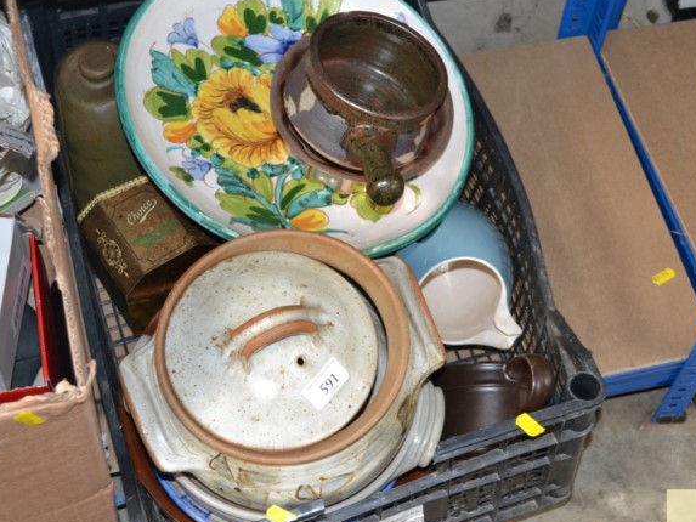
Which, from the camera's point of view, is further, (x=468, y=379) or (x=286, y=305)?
(x=468, y=379)

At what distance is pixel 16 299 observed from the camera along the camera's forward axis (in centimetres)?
114

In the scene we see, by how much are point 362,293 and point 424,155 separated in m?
0.18

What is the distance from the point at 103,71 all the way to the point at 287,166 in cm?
23

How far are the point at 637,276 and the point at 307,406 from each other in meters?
0.60

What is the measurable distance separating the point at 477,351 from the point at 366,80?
15.0 inches

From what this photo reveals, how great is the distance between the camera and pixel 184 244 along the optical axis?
44.5 inches

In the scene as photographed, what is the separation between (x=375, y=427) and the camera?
915 millimetres

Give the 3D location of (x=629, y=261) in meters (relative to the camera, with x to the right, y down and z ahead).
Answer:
(0.36, 0.00, 1.34)

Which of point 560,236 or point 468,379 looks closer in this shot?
point 468,379

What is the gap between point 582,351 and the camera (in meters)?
1.03

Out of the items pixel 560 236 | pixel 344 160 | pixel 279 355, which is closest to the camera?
pixel 279 355

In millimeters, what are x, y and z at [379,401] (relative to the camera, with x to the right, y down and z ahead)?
(28, 123, 912)

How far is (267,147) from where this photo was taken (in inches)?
45.9

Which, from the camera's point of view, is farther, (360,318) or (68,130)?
(68,130)

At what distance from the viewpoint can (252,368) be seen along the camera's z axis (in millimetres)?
894

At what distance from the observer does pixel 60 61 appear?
1172 millimetres

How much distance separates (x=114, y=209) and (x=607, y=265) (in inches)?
24.6

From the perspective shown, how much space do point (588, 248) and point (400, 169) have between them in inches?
14.8

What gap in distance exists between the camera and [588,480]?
4.63 feet

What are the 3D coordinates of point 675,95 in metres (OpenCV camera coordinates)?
(0.46, -0.23, 1.46)

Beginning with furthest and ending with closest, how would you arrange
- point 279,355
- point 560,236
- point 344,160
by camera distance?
point 560,236, point 344,160, point 279,355

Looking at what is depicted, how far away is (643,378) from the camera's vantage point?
4.26 ft
